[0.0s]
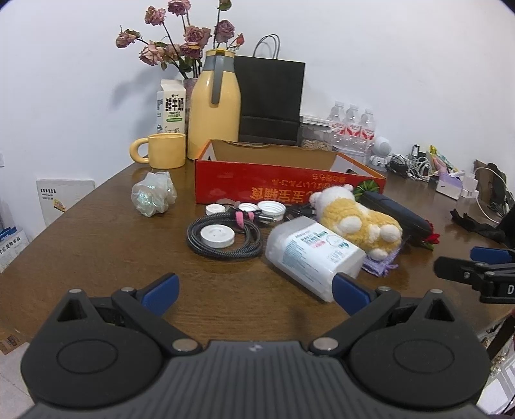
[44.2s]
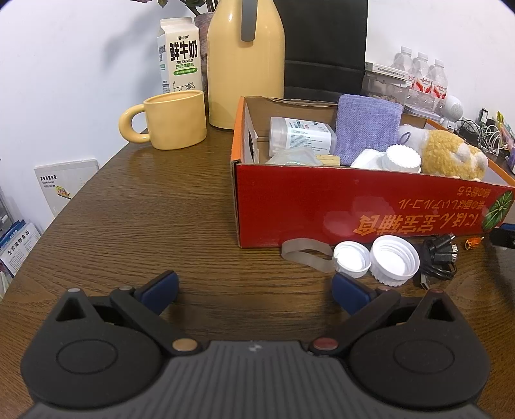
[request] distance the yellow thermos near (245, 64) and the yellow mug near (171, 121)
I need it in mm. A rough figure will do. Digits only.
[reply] 146
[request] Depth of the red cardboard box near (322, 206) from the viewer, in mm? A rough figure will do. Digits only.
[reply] 154
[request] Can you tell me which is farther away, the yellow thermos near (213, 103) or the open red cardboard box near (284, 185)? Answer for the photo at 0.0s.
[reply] yellow thermos
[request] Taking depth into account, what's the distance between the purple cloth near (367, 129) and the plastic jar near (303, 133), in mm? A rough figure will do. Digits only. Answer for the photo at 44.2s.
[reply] 81
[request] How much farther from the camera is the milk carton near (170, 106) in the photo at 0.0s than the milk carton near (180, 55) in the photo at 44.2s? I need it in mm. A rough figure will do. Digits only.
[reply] 240
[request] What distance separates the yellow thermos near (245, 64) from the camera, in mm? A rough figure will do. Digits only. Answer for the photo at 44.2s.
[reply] 325
